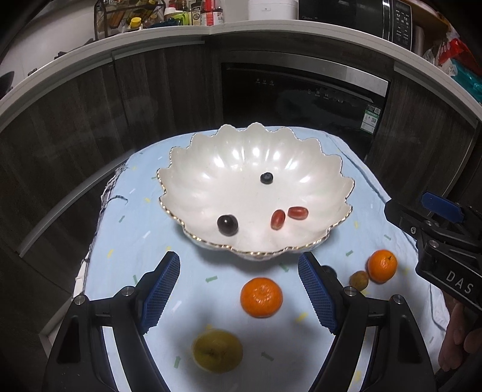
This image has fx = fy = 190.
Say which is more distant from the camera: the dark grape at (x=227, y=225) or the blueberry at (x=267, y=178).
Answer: Looks like the blueberry.
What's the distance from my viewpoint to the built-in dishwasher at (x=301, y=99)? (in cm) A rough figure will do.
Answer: 49 cm.
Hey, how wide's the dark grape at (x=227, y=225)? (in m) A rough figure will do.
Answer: 0.03 m wide.
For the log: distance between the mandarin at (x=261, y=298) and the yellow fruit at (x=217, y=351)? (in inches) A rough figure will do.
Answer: I'd say 3 in.
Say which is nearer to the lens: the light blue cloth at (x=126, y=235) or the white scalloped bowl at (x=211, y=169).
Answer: The light blue cloth is the nearer one.
